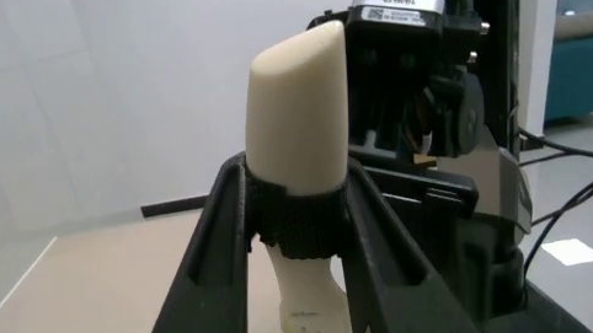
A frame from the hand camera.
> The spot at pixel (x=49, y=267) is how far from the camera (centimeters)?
87.3 cm.
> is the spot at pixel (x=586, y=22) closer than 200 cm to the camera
No.
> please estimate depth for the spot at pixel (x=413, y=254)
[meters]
0.086 m.
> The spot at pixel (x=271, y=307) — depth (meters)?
0.602 m.
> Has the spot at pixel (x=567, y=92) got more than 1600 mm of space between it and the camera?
Yes.
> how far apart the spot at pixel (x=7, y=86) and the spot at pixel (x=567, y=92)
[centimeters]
294.5 cm.
